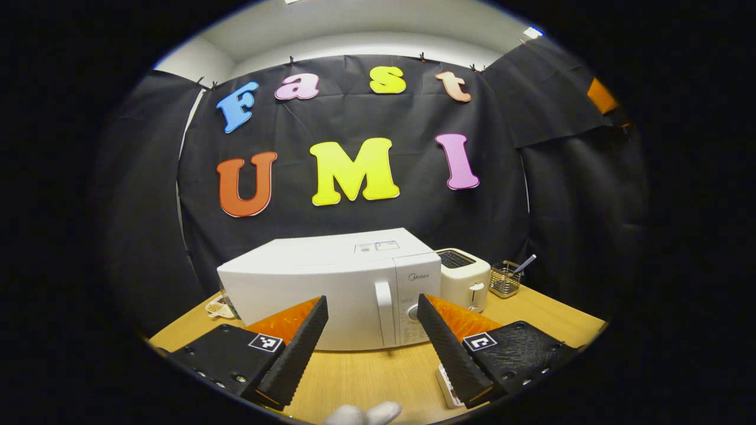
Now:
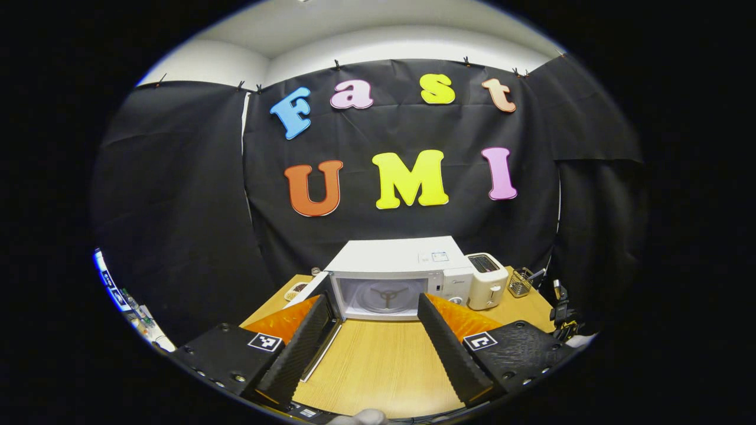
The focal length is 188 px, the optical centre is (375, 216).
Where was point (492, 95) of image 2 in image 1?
[446, 86]
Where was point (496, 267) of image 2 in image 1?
[470, 260]
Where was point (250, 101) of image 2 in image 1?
[202, 98]
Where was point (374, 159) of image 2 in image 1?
[312, 149]
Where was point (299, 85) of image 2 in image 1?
[250, 80]
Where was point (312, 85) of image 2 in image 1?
[262, 80]
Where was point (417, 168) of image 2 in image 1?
[361, 157]
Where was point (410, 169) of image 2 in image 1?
[352, 158]
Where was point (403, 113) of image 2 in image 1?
[349, 103]
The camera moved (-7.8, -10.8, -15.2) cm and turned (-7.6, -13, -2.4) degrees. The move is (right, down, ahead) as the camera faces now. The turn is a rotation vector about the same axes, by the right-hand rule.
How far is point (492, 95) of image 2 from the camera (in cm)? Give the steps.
Same point in image 1: (446, 86)
Lens distortion: too large to triangulate
Depth ≈ 65.5 cm
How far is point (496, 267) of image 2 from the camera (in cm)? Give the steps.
Same point in image 1: (470, 260)
Lens distortion: too large to triangulate
Depth ≈ 50.8 cm
